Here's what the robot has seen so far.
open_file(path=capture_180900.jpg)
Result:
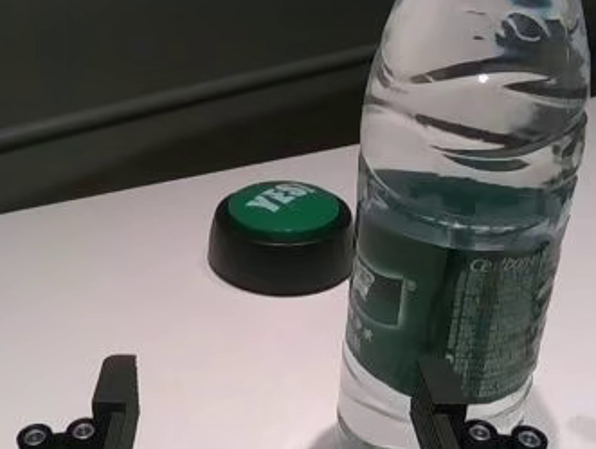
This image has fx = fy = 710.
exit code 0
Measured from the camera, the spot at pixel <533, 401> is 305 mm away.
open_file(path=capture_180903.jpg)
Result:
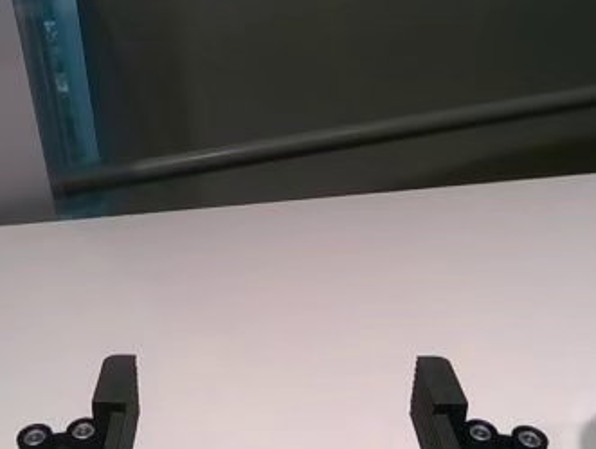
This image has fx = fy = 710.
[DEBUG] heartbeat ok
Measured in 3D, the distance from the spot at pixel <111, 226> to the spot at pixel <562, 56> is 559 mm.
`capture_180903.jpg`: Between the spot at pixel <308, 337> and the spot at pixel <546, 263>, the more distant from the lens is the spot at pixel <546, 263>.
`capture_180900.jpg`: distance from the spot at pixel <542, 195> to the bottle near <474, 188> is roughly 18 mm
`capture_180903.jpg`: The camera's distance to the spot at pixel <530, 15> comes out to 765 mm.
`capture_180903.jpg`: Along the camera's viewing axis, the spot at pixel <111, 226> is 495 mm out.
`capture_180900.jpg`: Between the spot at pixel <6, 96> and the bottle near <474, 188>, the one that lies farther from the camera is the spot at pixel <6, 96>.
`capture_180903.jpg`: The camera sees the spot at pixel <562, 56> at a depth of 802 mm.
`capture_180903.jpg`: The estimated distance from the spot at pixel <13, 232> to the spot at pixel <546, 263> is 354 mm.
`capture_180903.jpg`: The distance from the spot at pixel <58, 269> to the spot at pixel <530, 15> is 575 mm.
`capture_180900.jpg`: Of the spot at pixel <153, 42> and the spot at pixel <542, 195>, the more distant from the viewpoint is the spot at pixel <153, 42>.
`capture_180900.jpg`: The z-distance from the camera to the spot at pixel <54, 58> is 743 mm.
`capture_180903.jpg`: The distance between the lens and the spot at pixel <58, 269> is 440 mm.
